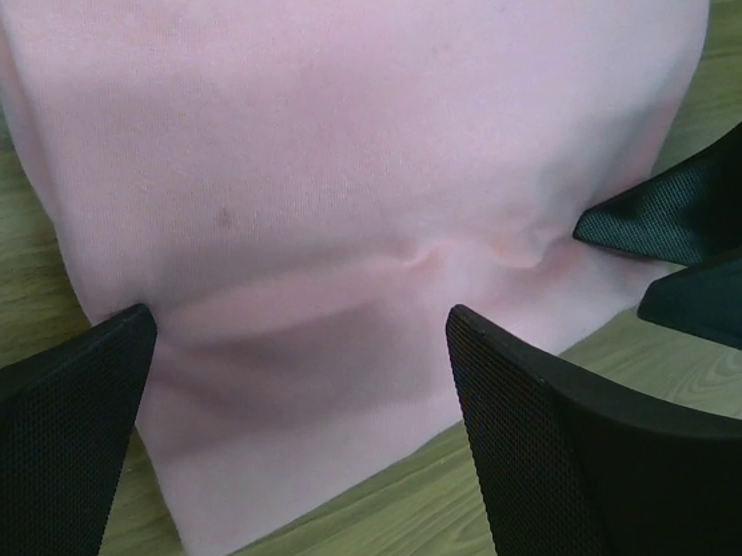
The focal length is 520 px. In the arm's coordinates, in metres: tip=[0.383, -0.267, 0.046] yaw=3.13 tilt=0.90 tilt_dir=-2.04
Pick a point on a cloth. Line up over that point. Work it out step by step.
Cloth: pixel (302, 139)
Where the gripper would land: (270, 306)
Error right in the image ≈ 0.009 m
Error up in the image ≈ 0.052 m
Image right, in the arm's axes = (cos(yaw), sin(yaw)) = (cos(3.13), sin(3.13)) = (-1.000, 0.012)
Image up, in the arm's axes = (-sin(yaw), cos(yaw)) = (-0.012, -1.000)
Move = error right × image right + error up × image up = 0.009 × (-1.000, 0.012) + 0.052 × (-0.012, -1.000) = (-0.010, -0.052) m
Goal = tip + move = (0.383, -0.267) + (-0.010, -0.052) = (0.373, -0.319) m
Length of the move = √((-0.010)² + (-0.052)²) = 0.053 m
Lined up before the move (within 0.02 m)? 0.053 ≥ 0.02, so no
